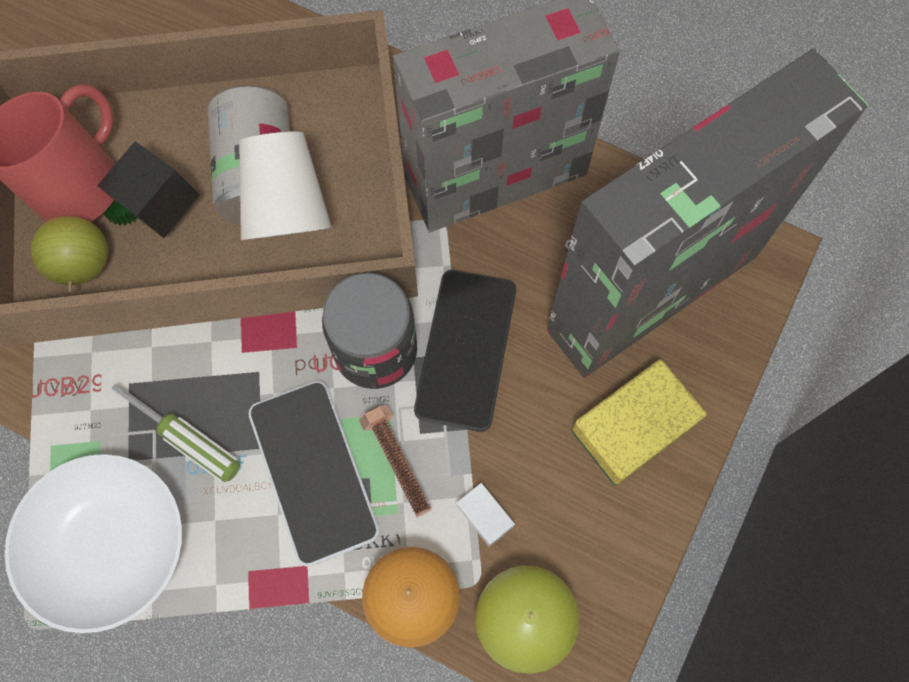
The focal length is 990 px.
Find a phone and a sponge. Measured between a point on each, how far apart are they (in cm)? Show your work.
Phone: pixel (313, 473), depth ≈ 85.9 cm
Sponge: pixel (637, 422), depth ≈ 84.5 cm
Gap in the image plane ≈ 28.2 cm
Depth gap = 85.9 - 84.5 = 1.4 cm
Total distance = sqrt(gap in the image plane^2 + depth gap^2) = sqrt(28.2^2 + 1.4^2) = 28.2 cm
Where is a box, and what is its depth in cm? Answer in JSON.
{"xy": [696, 210], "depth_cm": 65.1}
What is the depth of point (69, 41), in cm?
100.5
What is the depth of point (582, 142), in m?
0.886
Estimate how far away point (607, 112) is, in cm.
170.4
